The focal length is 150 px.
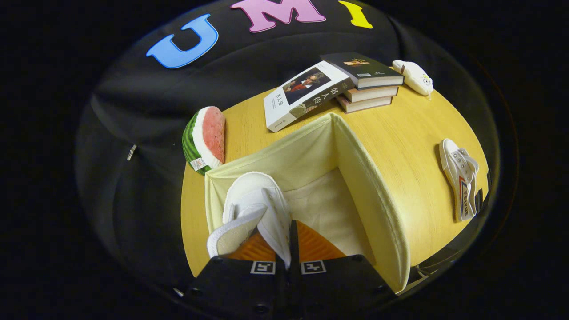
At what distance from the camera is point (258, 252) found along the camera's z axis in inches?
3.22

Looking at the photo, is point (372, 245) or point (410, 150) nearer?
point (372, 245)

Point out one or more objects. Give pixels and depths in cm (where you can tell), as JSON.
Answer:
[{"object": "smooth wood-grain tabletop", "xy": [413, 133]}, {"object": "white sneaker", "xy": [255, 209]}, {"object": "white-covered book", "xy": [302, 96], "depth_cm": 33.1}, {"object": "white canvas shoe", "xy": [460, 178]}, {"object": "plush watermelon slice", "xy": [204, 140], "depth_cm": 36.1}, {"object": "open cream fabric storage box", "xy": [355, 178]}]

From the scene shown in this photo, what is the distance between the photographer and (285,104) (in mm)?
365

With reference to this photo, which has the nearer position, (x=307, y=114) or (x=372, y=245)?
(x=372, y=245)

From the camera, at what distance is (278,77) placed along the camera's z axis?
543 millimetres

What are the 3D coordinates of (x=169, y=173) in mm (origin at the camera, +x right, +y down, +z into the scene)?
(-706, 51, 652)

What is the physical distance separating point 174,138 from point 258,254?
854 millimetres

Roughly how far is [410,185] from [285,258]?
12.11 inches

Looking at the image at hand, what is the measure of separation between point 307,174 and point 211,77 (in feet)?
1.984

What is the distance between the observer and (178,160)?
0.702 metres

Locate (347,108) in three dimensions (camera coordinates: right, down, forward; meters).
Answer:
(0.161, -0.177, 0.344)

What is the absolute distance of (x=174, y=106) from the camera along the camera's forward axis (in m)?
0.480

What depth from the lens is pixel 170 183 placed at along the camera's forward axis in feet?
2.097

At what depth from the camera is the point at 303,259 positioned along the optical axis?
74 mm

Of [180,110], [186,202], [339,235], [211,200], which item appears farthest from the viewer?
[180,110]

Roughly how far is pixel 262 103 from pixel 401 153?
0.493 meters

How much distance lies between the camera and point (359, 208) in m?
0.233
